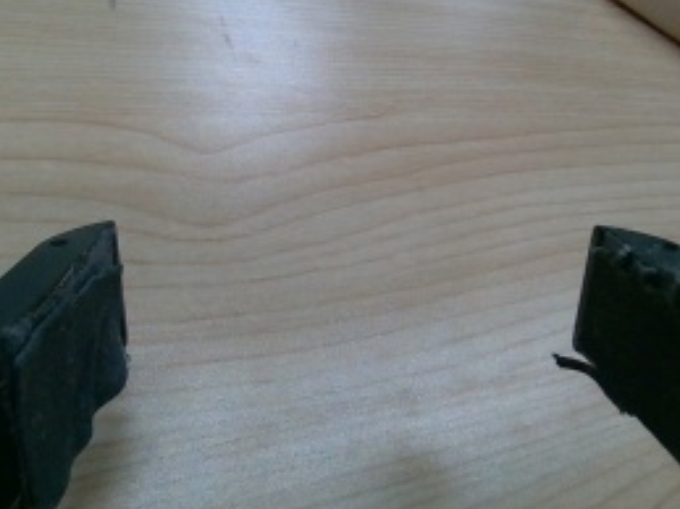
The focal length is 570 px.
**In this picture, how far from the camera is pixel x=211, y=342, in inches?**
About 4.6 inches.

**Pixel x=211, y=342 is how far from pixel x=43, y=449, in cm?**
I'd say 5.3 centimetres.

